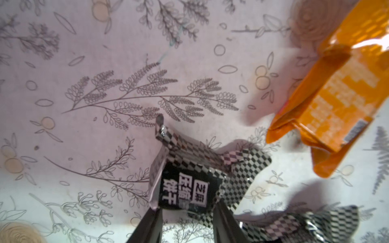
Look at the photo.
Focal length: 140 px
[request] How much left-right adjustment before the fingers are lined up with the orange cookie near 336,95? [inches] Reply in plain English.
[reply] Centering the tool tip on the orange cookie near 336,95 calls for a sideways translation of 2.8 inches right.
[request] Is the separation between the black checkered cookie near 185,189 and the tool tip below 0.77 inches? True or false?
[reply] False.
[request] In the gripper's frame, what's the up/down move from the current aim to the orange cookie near 336,95? [inches] Reply in plain English.
[reply] From the hand camera's perspective, the orange cookie near 336,95 is offset from the gripper centerline by 2.8 inches up.
[request] Along the viewing direction, how far away is the orange cookie near 336,95? [inches] Reply in plain English.
[reply] In this image, the depth of the orange cookie near 336,95 is roughly 2.5 inches.
